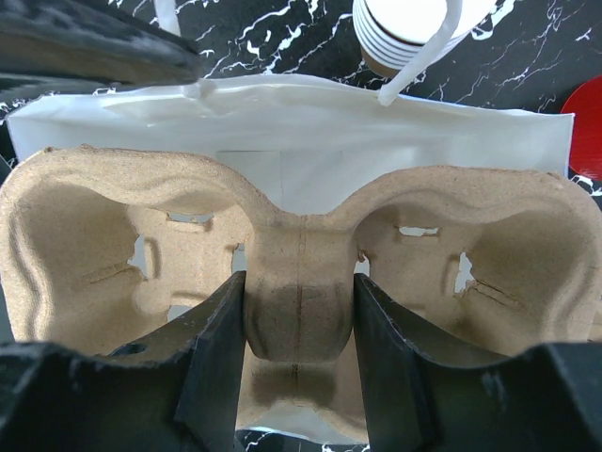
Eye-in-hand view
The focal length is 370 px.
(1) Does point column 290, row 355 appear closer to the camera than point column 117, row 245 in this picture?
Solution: yes
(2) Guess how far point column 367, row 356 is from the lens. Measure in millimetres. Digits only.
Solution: 109
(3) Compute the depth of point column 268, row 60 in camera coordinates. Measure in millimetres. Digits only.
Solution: 385
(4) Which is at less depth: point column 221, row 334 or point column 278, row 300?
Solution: point column 221, row 334
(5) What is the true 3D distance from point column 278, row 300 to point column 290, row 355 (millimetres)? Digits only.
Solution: 20
